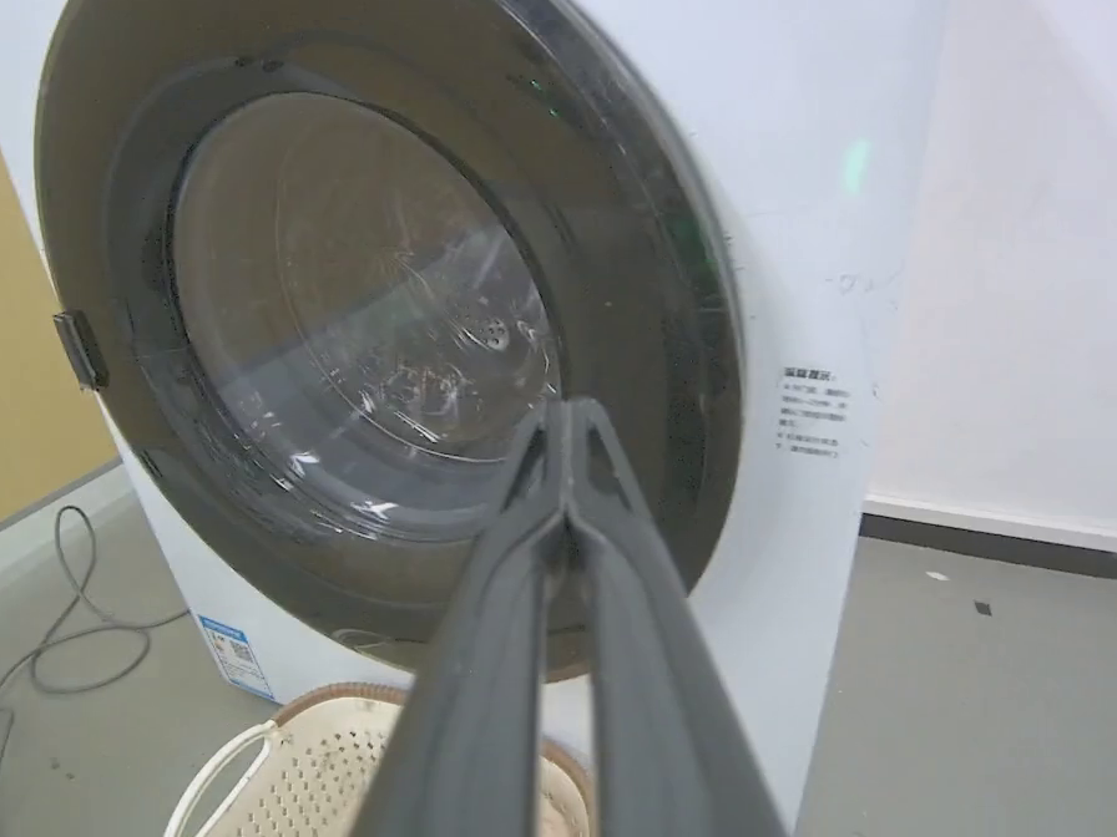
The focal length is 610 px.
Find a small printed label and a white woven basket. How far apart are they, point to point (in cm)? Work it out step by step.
Small printed label: pixel (815, 402), depth ≈ 29.0 cm
White woven basket: pixel (294, 797), depth ≈ 52.7 cm
Difference across the image ≈ 50.0 cm
Depth difference = 52.7 - 29.0 = 23.7 cm
Straight-line distance = √(difference across the image² + depth difference²) = √(50.0² + 23.7²) = 55.3 cm
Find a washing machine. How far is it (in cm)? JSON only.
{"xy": [555, 253], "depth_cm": 26.8}
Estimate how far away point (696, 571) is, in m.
0.30
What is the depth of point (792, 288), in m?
0.27
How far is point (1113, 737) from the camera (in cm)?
59.0
